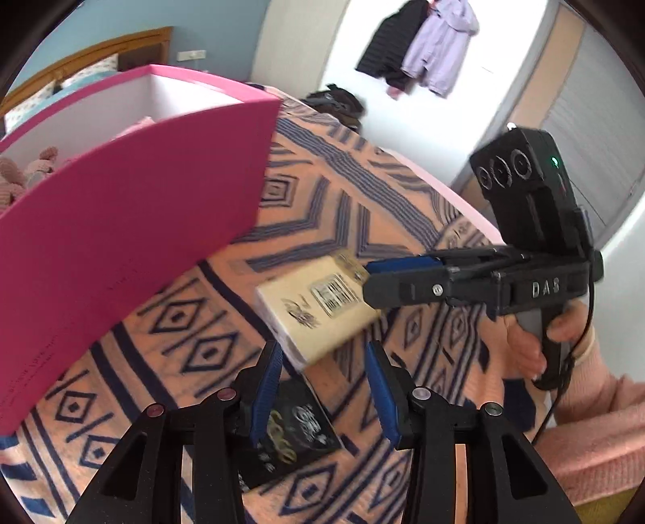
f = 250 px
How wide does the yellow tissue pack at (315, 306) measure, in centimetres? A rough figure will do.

About 7 centimetres, judging by the image.

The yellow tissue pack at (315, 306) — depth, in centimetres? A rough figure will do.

I'd estimate 14 centimetres.

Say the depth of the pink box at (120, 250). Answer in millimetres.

I'd estimate 90 millimetres.

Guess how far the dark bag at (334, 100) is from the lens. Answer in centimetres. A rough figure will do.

117 centimetres from the camera.

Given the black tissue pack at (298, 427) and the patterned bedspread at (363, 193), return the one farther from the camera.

Looks like the patterned bedspread.

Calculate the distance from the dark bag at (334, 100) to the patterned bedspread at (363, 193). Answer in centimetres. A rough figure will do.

Just about 133 centimetres.

